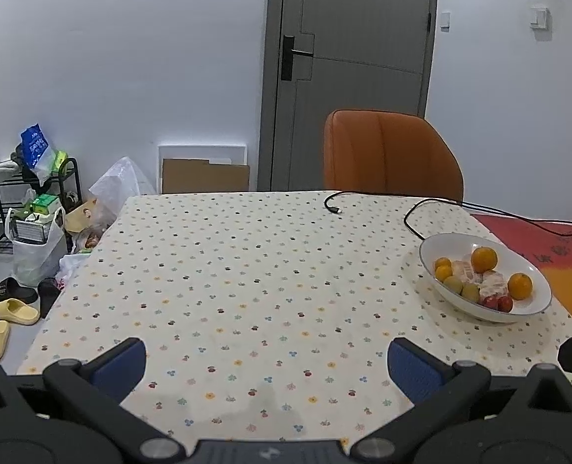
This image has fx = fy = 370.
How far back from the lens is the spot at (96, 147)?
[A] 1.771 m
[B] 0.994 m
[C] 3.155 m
[A] 1.771 m
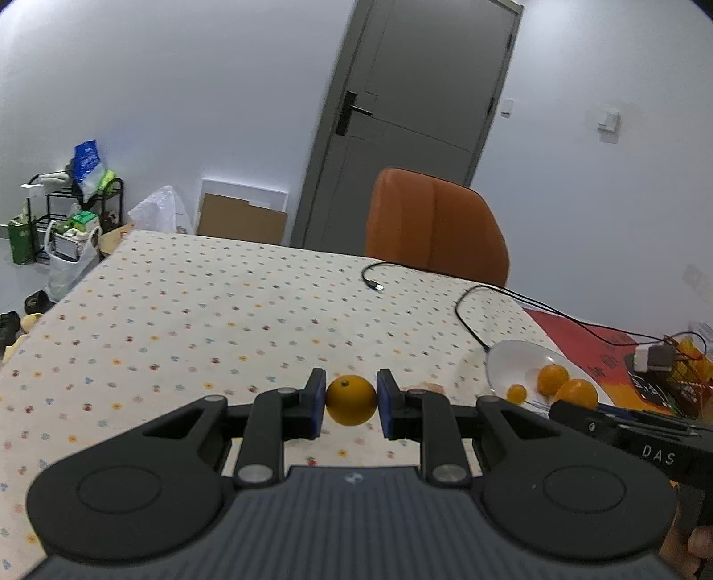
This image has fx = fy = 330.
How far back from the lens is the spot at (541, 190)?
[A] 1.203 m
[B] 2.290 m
[A] 1.203 m
